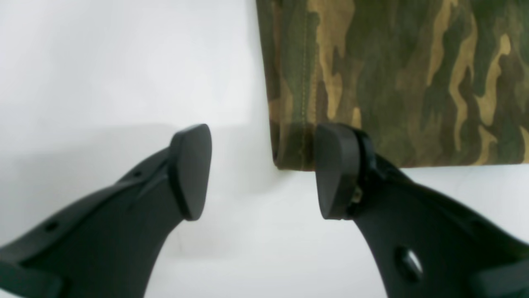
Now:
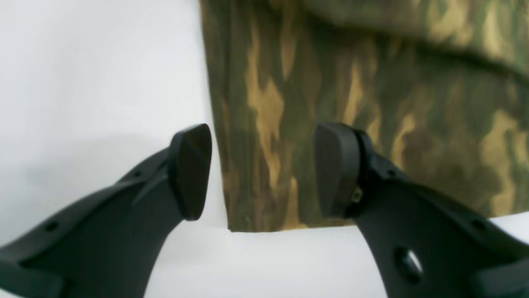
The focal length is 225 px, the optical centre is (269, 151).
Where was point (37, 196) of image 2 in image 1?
[38, 129]
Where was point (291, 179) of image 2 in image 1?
[352, 109]
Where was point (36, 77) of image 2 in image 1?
out of view
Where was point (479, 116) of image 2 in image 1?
out of view
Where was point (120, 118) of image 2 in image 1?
[134, 33]
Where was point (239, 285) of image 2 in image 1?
[278, 233]
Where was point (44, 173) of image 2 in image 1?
[44, 102]
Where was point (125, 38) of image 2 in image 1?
out of view
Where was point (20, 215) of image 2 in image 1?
[19, 151]
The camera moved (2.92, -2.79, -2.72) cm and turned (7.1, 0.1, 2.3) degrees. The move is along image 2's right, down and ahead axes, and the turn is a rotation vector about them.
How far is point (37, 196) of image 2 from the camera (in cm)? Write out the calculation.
Same point in image 1: (38, 129)
Lens distortion: small
Without the rotation = (38, 129) rotated by (-7.1, -0.1, -2.3) degrees = (37, 166)
Parallax in y = 166 - 196 = -30 px
Pixels from centre = 166 - 151 = 15 px
Depth = (focal length * move down - pixels from centre * move ahead) / parallax = (225 * (-2.79) - 15 * (-2.72)) / (-30) = (-627.75 - (-40.8)) / (-30) = -586.95 / (-30) = 19.6 cm
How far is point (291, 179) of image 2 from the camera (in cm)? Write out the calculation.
Same point in image 1: (352, 109)
Lens distortion: small
Without the rotation = (352, 109) rotated by (-7.1, -0.1, -2.3) degrees = (349, 134)
Parallax in x = 349 - 291 = 58 px
Pixels from centre = 349 - 269 = 80 px
Depth = (focal length * move right - pixels from centre * move ahead) / parallax = (225 * 2.92 - 80 * (-2.72)) / 58 = (657 - (-217.6)) / 58 = 874.6 / 58 = 15.1 cm
